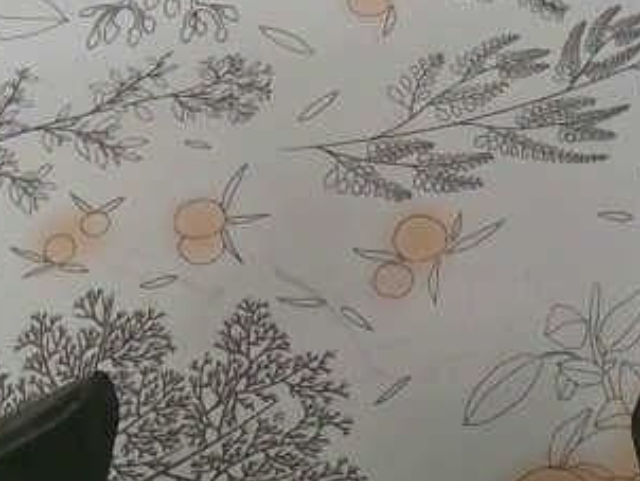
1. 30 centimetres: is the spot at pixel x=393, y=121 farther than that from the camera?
no
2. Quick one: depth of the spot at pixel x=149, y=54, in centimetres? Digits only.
19.8
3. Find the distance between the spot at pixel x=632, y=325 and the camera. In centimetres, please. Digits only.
17.0
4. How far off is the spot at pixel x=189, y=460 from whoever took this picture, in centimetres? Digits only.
16.6
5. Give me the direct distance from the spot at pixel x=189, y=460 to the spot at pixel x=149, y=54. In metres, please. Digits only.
0.093
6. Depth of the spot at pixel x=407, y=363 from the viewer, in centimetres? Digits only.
17.0
